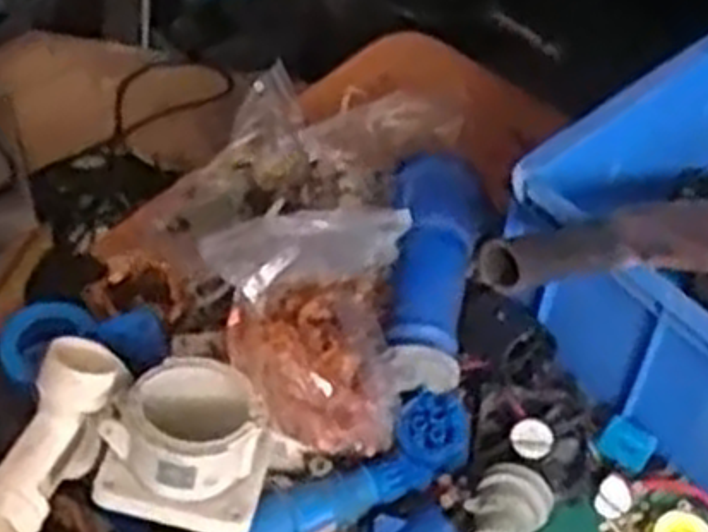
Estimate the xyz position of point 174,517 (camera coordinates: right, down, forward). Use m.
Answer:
(-0.119, 0.166, 0.836)

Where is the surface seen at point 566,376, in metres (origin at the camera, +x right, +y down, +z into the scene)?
(0.160, 0.083, 0.947)

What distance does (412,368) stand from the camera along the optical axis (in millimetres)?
924

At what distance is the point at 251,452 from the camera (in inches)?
33.77

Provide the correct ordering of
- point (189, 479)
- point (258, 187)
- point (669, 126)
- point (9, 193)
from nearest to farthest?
point (189, 479)
point (669, 126)
point (258, 187)
point (9, 193)

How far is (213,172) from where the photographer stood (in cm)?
111.2

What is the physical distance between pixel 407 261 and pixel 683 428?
0.240 meters

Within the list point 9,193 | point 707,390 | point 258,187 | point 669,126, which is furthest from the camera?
point 9,193

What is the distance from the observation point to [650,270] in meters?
0.822

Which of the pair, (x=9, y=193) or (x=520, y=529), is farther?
(x=9, y=193)

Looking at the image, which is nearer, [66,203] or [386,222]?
[386,222]

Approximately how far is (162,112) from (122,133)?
0.183ft

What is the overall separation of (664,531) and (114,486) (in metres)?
0.386

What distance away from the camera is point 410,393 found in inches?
36.01

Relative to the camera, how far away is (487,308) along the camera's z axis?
0.954m

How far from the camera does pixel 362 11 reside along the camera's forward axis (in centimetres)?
171.3

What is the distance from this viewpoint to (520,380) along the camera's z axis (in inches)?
37.04

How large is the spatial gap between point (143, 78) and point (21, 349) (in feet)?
2.185

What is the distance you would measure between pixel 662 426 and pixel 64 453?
1.401 ft

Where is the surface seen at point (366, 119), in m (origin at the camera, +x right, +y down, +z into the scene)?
(0.011, -0.133, 1.138)

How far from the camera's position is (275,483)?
0.905 meters

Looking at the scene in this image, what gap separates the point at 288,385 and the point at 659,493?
0.289 m

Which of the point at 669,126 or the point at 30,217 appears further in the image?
the point at 30,217
